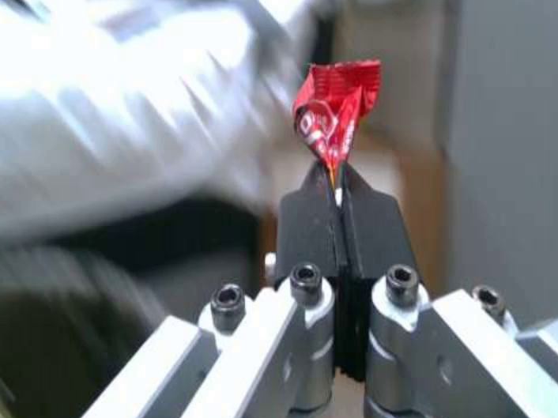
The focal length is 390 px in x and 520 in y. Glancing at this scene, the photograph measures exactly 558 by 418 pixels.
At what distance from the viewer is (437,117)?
1043 millimetres

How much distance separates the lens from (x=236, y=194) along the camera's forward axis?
0.953 meters

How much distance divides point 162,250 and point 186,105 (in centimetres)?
23.8

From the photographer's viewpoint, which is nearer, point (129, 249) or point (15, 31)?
point (15, 31)

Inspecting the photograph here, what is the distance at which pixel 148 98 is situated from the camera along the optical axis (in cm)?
67.9

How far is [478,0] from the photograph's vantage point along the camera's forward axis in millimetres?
939

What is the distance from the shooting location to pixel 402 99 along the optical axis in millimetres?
1103

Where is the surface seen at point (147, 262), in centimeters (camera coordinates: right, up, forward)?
(-26.3, -8.0, 79.0)

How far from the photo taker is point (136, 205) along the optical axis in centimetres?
74.0

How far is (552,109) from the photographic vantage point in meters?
0.861

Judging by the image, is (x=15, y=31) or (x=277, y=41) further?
(x=277, y=41)

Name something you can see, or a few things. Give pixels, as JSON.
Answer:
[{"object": "small red wrapper", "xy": [335, 112]}]

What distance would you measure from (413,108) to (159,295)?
2.540 ft

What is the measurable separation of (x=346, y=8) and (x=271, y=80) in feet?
1.092

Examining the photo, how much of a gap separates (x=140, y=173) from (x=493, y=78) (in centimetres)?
85.2

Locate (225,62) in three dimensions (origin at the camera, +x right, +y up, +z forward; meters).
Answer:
(-0.106, 0.218, 0.761)

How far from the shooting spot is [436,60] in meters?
1.025

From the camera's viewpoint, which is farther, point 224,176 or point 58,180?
point 224,176
